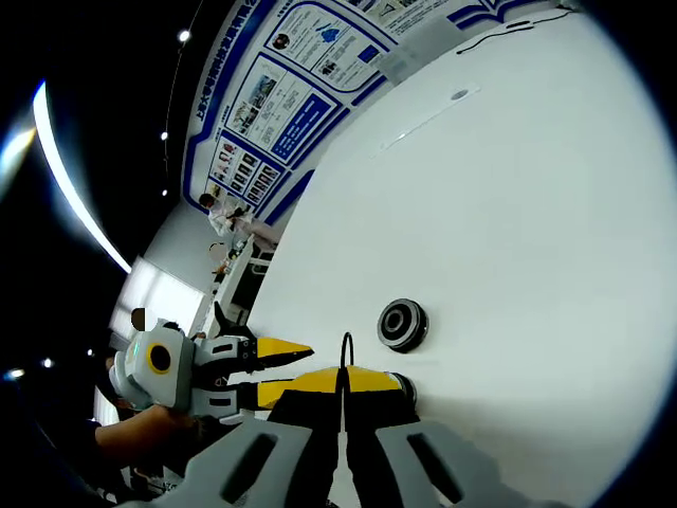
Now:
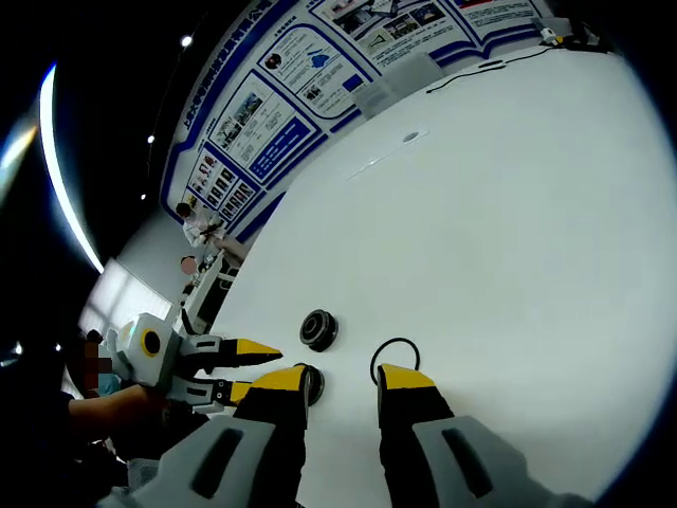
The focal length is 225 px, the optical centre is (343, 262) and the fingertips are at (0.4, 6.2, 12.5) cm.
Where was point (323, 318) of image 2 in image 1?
[411, 310]
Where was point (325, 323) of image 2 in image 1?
[416, 317]
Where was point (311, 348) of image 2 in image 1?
[394, 349]
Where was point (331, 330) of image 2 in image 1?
[423, 325]
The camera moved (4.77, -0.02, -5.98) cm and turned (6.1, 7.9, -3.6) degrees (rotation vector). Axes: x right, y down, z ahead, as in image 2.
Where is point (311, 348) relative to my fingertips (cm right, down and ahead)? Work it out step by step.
In image 1: (394, 349)
Lens distortion: too large to triangulate
Depth by eye ~ 22.7 cm
Right of the camera ~ -3.4 cm
Down from the camera ~ 9.2 cm
Offset = (right, down, depth) - fingertips = (-3.4, 9.2, 22.7) - (0.4, 6.2, 12.5) = (-3.8, 3.0, 10.2) cm
Would closing now pinch that exact spot? no
